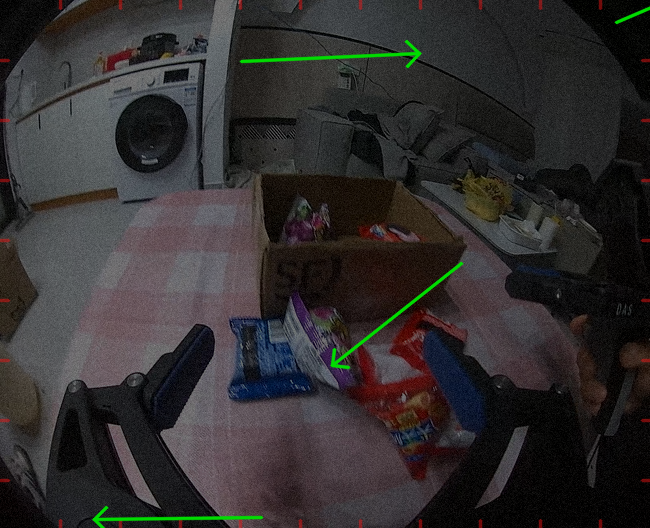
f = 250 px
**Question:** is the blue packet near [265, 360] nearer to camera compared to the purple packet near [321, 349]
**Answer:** No.

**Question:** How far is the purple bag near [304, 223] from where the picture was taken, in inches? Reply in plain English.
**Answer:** The camera is separated from the purple bag near [304, 223] by 14.2 inches.

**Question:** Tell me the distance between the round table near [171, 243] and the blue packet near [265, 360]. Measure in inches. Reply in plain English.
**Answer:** The estimated distance from the blue packet near [265, 360] to the round table near [171, 243] is 13.0 inches.

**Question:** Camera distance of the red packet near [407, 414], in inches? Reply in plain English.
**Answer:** The estimated depth of the red packet near [407, 414] from the camera is 7.3 inches.

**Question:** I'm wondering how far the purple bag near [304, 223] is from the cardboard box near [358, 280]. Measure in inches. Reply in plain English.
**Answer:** Straight-line distance, the cardboard box near [358, 280] to the purple bag near [304, 223]: 4.9 inches.

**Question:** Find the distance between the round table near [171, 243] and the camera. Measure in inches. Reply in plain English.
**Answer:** Judging by eye, the round table near [171, 243] is 17.1 inches from the camera.

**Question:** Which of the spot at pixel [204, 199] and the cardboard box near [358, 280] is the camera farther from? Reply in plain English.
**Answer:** Of the spot at pixel [204, 199] and the cardboard box near [358, 280], the more remote from the camera is the spot at pixel [204, 199].

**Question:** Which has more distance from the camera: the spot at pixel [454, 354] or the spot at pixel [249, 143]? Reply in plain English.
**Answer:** For the spot at pixel [249, 143] versus the spot at pixel [454, 354], the deeper object is the spot at pixel [249, 143].

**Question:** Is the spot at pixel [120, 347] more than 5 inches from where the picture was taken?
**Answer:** Yes.

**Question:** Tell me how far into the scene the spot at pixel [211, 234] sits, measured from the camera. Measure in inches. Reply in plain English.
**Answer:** The distance from the camera to the spot at pixel [211, 234] is 18.7 inches.

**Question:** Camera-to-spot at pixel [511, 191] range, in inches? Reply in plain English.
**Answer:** The camera sees the spot at pixel [511, 191] at a depth of 52.0 inches.

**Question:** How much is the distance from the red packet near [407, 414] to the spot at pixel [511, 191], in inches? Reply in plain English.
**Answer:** The segment joining the red packet near [407, 414] and the spot at pixel [511, 191] has a length of 70.5 inches.

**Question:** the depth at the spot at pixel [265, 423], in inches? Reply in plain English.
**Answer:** The spot at pixel [265, 423] sits 8.3 inches from the camera.

